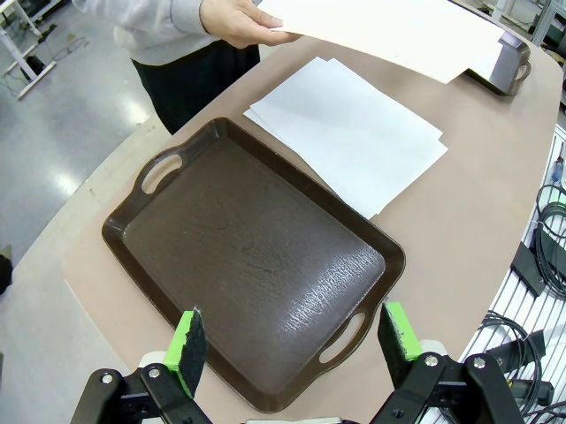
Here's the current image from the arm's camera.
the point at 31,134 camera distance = 190.7 cm
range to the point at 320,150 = 51.8 cm
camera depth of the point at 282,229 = 46.7 cm
